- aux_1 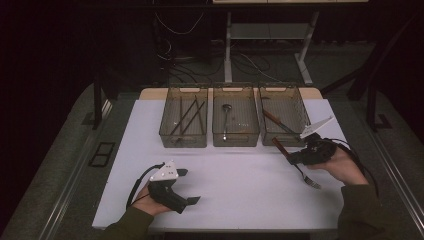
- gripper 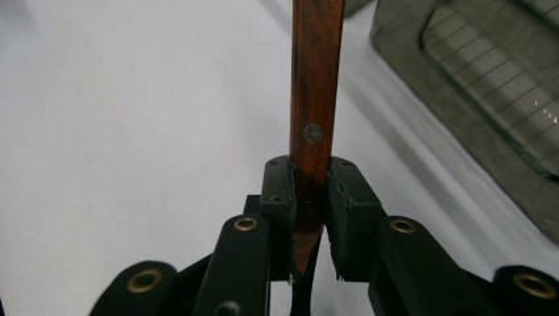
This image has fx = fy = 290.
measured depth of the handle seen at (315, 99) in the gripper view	3 in.
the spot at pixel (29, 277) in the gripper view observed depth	7 in.
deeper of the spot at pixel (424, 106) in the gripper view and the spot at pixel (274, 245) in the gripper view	The spot at pixel (424, 106) in the gripper view.
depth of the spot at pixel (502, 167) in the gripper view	5 in.
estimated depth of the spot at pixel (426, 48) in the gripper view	5 in.
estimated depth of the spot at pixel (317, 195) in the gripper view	4 in.
